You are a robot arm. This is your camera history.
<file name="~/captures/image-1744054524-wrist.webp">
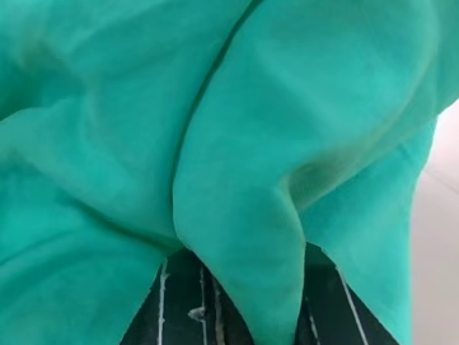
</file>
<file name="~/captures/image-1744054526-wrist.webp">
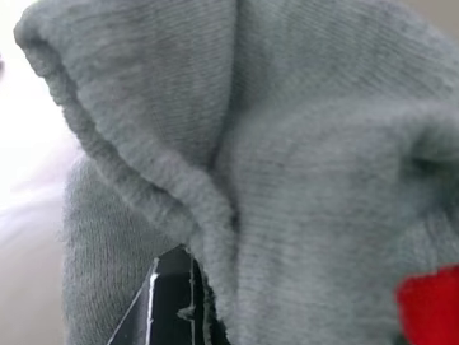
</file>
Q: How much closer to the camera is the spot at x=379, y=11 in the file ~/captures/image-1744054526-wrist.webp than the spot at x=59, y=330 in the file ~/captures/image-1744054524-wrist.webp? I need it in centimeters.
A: 2.9 cm
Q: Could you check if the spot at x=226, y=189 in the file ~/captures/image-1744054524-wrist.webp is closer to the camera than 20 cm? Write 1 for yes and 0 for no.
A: 1
